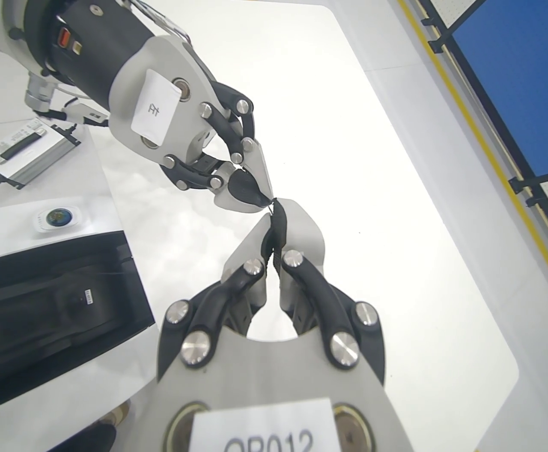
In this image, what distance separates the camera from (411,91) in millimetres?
1413

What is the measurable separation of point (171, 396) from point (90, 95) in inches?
6.26

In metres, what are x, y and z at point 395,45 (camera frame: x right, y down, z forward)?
(0.832, -1.290, 1.482)

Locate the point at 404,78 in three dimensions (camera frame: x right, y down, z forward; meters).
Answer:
(0.863, -0.987, 1.419)

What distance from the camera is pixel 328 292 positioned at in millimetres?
72

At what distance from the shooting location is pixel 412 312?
1.190ft

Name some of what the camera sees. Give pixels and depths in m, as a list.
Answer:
- white table (364, 141): 0.406 m

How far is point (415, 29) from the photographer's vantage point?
157.5cm

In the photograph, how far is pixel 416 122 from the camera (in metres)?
1.363

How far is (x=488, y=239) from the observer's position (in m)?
1.294

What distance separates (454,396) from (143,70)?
622 mm

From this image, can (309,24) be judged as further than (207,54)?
Yes

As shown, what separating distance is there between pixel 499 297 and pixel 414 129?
1232mm

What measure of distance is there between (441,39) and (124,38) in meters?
2.315

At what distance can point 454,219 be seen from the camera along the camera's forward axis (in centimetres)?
125.9

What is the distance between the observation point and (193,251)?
0.282 meters

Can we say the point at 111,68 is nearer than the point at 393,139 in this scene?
Yes

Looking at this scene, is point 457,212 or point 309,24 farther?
point 457,212
